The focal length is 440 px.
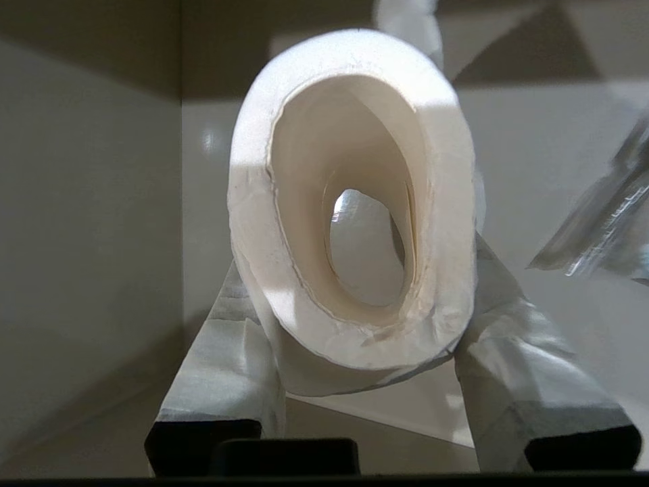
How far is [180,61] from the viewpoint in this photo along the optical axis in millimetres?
268

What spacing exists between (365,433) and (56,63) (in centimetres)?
23.6

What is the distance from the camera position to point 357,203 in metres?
0.23

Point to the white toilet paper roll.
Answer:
[447,223]

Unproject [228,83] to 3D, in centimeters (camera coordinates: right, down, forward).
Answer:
(-5.6, -9.4, 25.7)

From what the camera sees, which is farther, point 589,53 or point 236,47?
point 236,47

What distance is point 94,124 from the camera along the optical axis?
218 mm

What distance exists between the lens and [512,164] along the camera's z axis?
20.0 centimetres

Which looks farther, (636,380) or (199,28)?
(199,28)

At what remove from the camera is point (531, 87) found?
0.632ft

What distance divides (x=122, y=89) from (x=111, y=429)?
6.92 inches

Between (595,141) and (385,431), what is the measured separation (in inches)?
6.80

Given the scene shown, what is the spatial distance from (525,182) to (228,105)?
16.8 cm

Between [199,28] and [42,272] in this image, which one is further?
[199,28]

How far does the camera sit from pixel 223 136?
0.862 ft

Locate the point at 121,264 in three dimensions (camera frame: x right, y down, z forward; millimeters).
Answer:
(-111, 11, 239)

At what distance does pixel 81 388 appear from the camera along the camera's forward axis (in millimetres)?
220

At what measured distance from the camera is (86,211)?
0.22 metres
